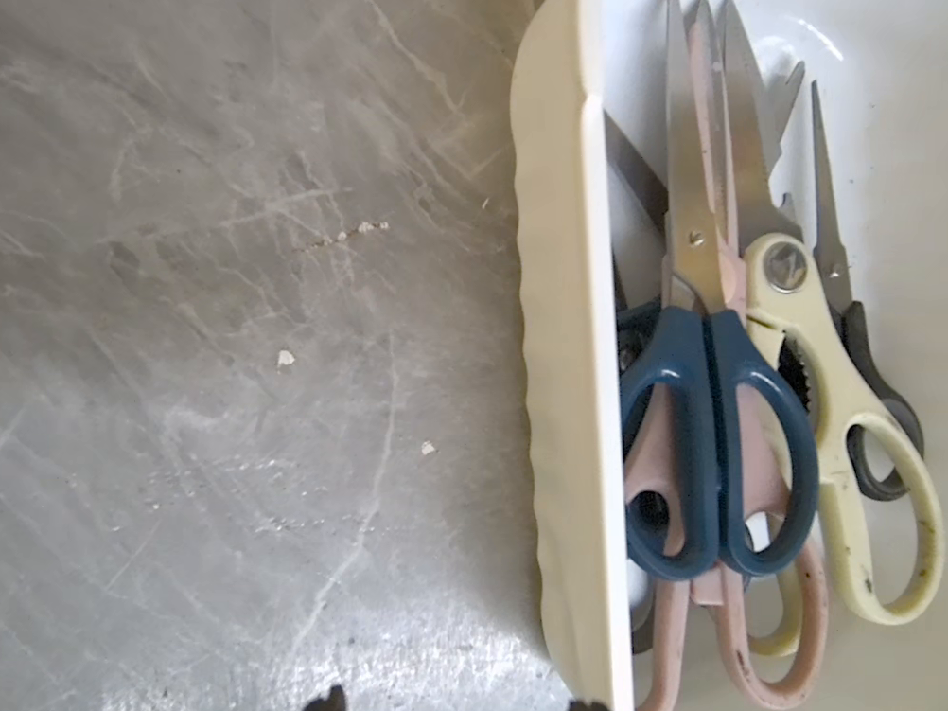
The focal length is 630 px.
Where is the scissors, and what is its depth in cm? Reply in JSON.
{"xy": [696, 362], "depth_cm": 17.8}
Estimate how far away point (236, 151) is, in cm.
17.1
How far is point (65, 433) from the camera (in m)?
0.163
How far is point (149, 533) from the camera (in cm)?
17.1
